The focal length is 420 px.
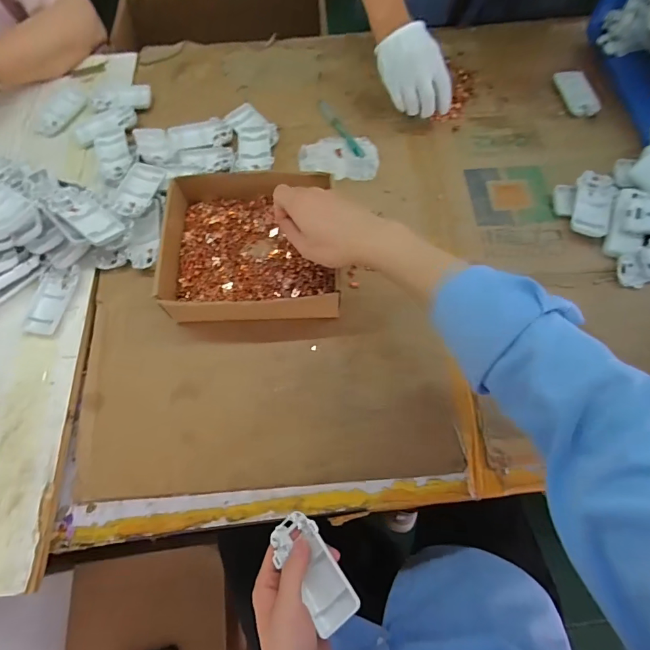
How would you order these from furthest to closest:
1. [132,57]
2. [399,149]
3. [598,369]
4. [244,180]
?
[132,57] → [399,149] → [244,180] → [598,369]

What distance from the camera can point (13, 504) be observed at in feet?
1.422

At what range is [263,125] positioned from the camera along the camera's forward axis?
624 mm

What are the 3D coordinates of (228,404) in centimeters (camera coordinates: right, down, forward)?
(-11.4, 9.3, 49.4)

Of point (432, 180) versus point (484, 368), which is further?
point (432, 180)

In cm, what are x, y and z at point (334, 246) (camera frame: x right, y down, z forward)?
(1.0, -7.8, 41.9)

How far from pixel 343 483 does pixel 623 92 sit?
2.267ft

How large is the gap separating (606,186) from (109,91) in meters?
0.748

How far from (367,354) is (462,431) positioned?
13.6cm

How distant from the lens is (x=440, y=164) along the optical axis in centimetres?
60.6

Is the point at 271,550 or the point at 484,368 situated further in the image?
the point at 271,550

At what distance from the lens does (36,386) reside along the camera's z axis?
48.5 cm

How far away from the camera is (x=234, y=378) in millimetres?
503

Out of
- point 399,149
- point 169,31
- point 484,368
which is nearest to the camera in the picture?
point 484,368

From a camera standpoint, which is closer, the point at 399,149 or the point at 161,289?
the point at 161,289

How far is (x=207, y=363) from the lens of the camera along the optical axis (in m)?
0.514

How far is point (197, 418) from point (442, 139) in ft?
1.712

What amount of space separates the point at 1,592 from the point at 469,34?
0.986 meters

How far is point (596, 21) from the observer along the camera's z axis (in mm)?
672

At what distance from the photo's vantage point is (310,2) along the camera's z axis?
928 mm

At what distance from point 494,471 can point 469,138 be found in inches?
18.61

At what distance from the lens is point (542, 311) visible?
30.8cm

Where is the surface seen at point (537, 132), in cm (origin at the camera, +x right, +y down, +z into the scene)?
(31.7, -28.7, 62.6)
